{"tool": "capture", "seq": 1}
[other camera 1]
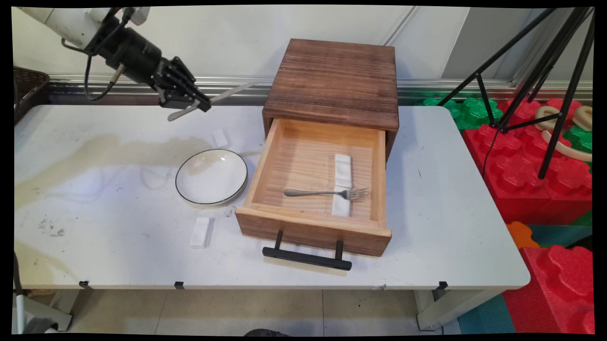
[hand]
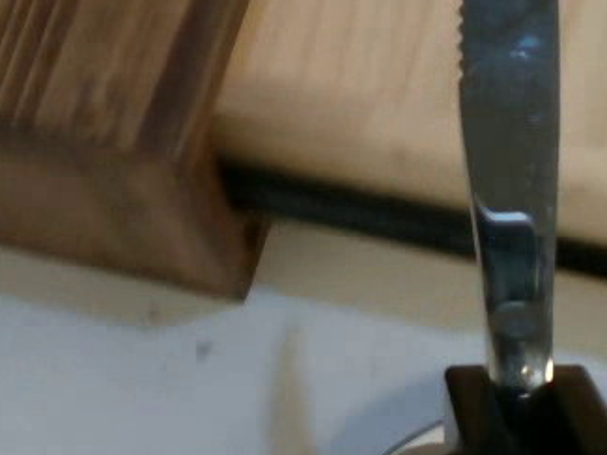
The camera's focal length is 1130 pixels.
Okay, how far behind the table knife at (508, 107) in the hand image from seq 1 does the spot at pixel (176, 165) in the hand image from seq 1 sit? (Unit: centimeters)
18.8
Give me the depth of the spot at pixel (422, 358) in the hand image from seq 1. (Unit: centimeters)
44.9
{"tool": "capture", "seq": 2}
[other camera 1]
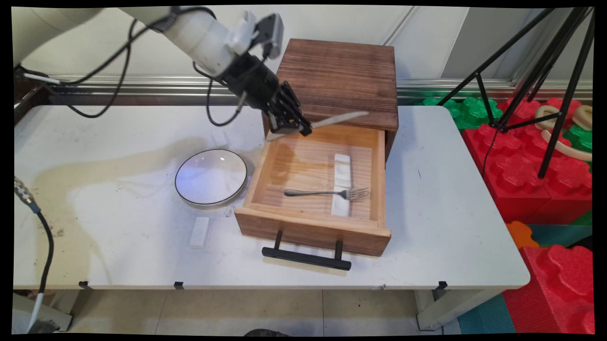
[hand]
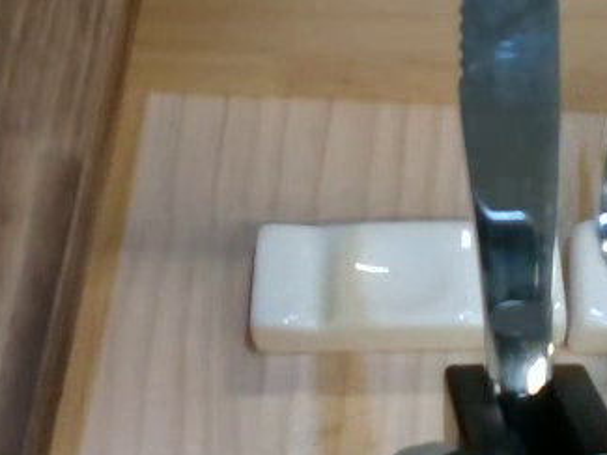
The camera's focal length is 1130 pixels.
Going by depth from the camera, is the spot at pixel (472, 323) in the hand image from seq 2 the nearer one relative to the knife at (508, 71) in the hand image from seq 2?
no
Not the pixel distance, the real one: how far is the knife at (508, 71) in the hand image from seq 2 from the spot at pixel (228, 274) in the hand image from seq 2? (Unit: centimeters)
25.2
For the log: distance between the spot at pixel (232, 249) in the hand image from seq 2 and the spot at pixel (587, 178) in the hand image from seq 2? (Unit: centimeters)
13.1
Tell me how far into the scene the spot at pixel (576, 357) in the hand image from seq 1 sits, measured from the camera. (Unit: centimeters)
44.1
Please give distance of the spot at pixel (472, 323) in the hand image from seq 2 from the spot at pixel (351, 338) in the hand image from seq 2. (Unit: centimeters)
4.0
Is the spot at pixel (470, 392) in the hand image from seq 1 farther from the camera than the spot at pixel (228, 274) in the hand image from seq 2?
no
